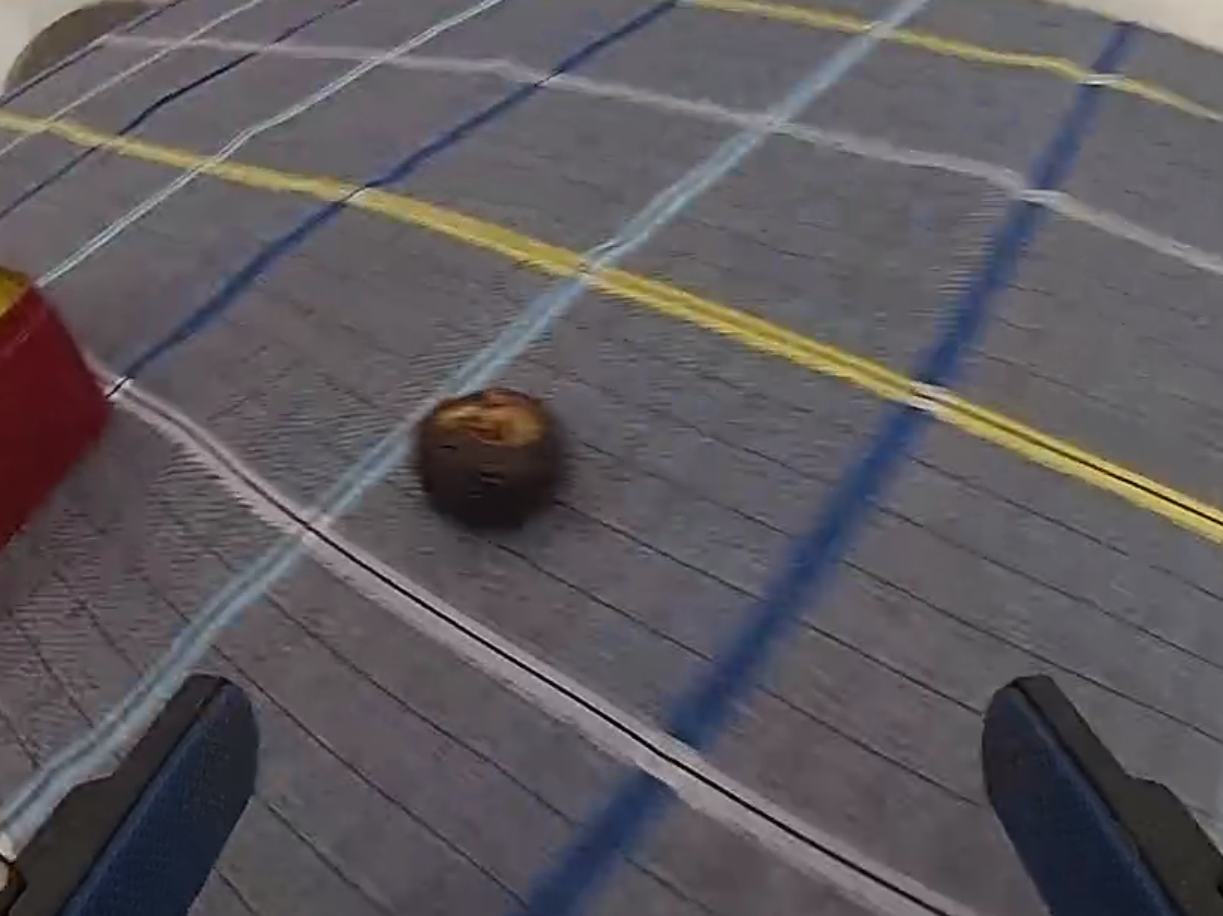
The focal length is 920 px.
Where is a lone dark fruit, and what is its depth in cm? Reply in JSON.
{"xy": [486, 456], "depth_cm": 19.4}
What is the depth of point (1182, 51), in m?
0.351
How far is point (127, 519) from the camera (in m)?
0.216
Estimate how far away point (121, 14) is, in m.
1.444
